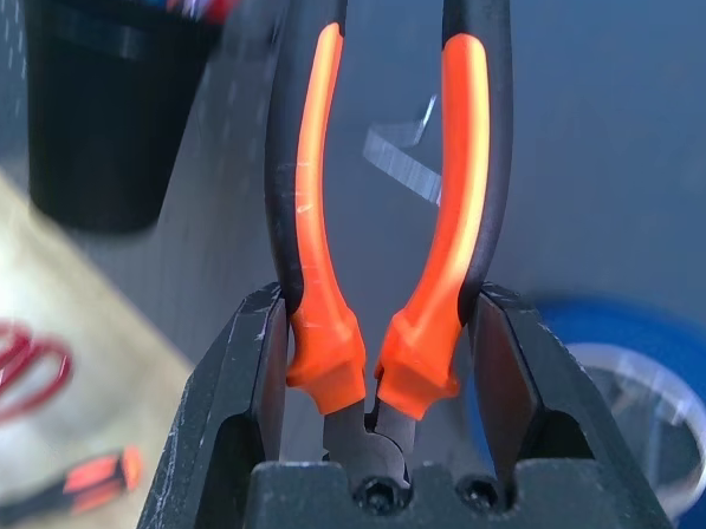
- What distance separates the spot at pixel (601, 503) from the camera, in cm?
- around 6.6 centimetres
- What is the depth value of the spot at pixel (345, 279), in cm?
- around 27.5 centimetres
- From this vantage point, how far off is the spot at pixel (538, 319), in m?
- around 0.111 metres
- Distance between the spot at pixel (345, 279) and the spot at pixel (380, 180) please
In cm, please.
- around 6.5 centimetres
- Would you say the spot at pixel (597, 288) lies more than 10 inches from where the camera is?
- no
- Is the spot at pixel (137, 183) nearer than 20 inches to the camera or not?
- yes
